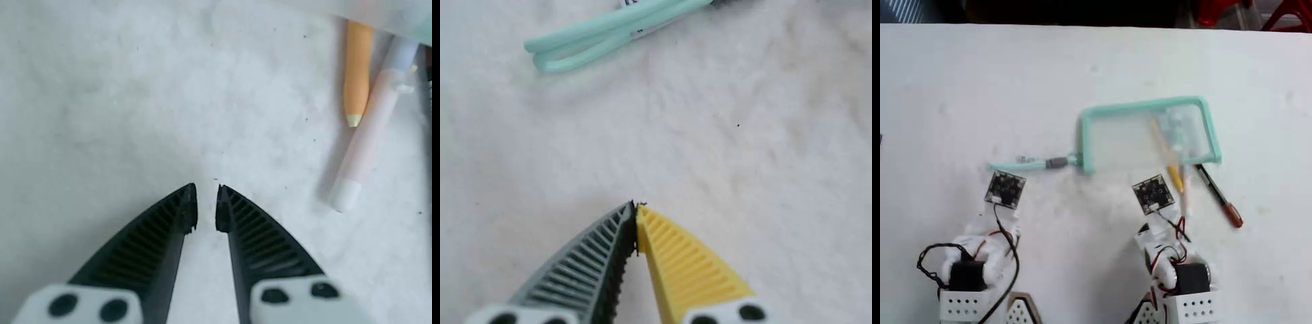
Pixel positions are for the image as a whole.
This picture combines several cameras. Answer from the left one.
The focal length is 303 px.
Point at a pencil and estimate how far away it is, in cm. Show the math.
Position in the image: (356, 64)
Edges: (354, 127), (360, 23)
Size in the image = √((360 - 354)² + (127 - 23)²) = 104 px
Real size ≈ 6.2 cm
Depth = focal length × real size / size in the image = 303 × 6.2 / 104 = 18.1 cm
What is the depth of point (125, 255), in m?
0.091
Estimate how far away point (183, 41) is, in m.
0.169
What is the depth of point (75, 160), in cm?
15.7
